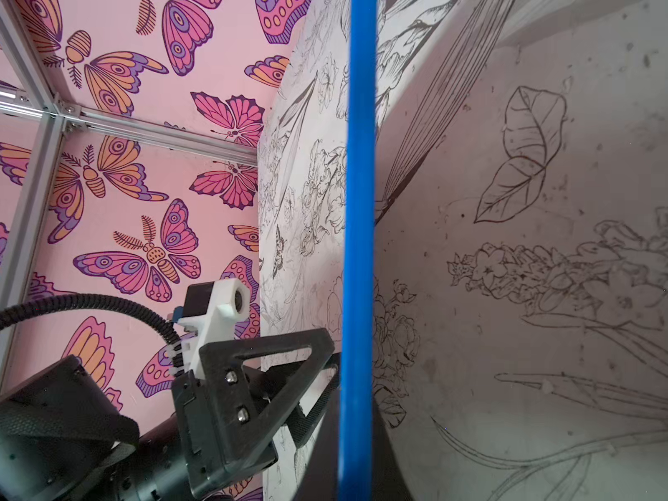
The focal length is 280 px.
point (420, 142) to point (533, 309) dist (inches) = 4.9
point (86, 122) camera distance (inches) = 23.5
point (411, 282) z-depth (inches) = 7.8
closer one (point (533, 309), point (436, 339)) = point (533, 309)
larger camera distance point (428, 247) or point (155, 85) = point (155, 85)
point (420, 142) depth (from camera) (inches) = 7.8
